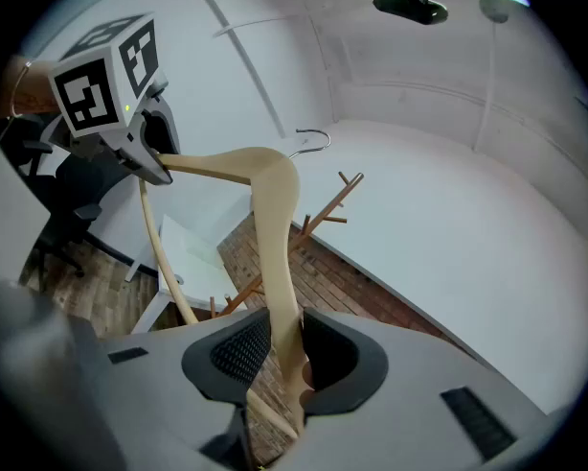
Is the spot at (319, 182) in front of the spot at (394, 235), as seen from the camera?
No.
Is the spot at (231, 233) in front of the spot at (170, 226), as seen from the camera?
No.
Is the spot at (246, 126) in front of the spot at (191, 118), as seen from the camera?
No.
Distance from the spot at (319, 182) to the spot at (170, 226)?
Looks like 46.6 in.
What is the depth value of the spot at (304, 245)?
40.7 in or so.
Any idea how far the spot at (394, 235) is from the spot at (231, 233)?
Approximately 54.4 in.
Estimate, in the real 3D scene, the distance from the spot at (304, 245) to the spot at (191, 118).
Roughly 52.7 in in a straight line.
